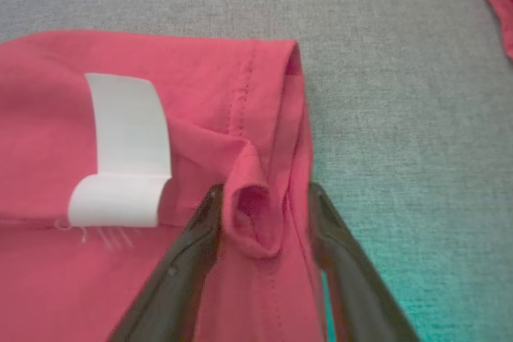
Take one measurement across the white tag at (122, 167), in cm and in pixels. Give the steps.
Actual size ≈ 5.3 cm
Endpoints: (115, 225), (134, 77)
Apparent size = √((134 - 115)² + (225 - 77)²) = 149 px
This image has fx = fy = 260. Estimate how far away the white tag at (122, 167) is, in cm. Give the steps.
Distance = focal length · actual size / apparent size = 260 · 5.3 / 149 = 9.2 cm
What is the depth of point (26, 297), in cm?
9.6
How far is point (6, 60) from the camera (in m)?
0.100
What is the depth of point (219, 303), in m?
0.092
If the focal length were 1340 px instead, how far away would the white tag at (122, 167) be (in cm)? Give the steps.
Distance = focal length · actual size / apparent size = 1340 · 5.3 / 149 = 47.7 cm
